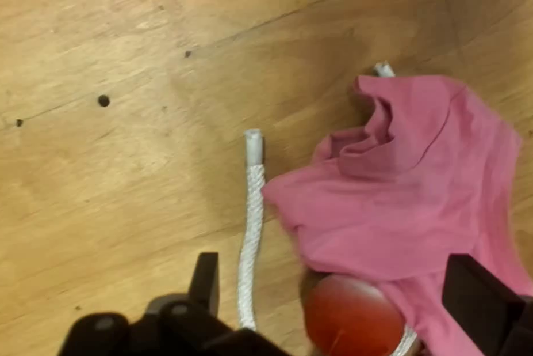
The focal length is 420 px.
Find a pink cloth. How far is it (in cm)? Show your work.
Location: (396, 202)
Endpoints: (374, 285), (495, 114)
Span in pixels = sqrt((495 - 374)**2 + (285 - 114)**2) = 209 px
Physical span ~ 16.5 cm
Distance from the camera = focal length * physical span / span in pixels = 420 * 16.5 / 209 = 33.2 cm
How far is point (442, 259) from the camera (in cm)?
33.8
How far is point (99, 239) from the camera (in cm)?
36.5
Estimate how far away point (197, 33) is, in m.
0.341
